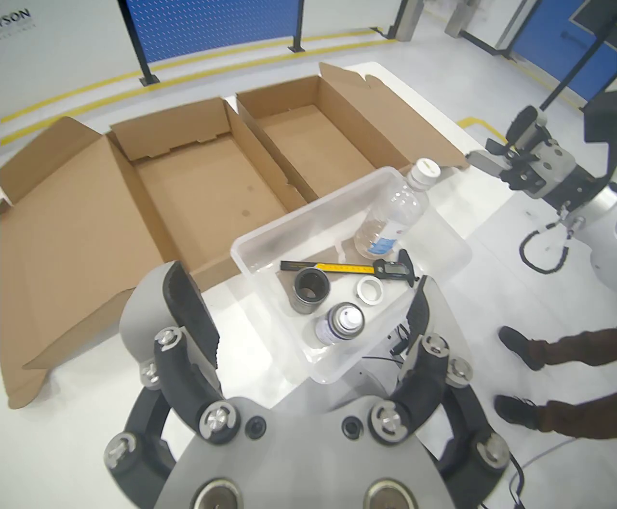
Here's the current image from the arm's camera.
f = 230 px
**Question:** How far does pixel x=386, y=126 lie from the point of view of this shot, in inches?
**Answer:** 19 in

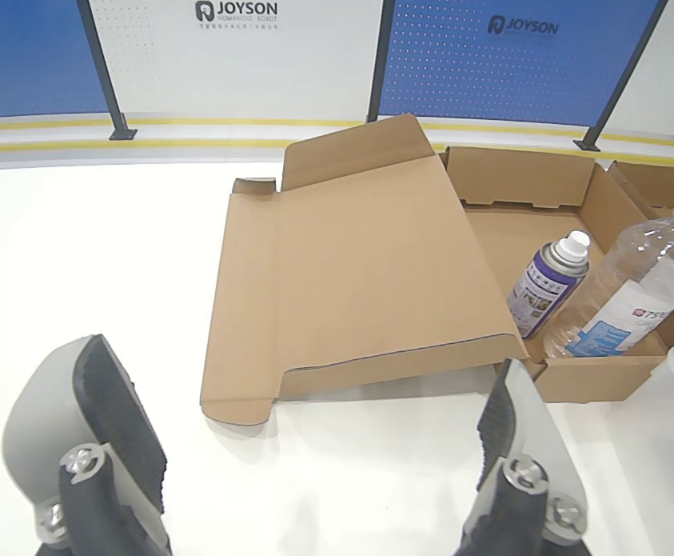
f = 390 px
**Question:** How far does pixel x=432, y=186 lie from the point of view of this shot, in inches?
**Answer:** 18 in

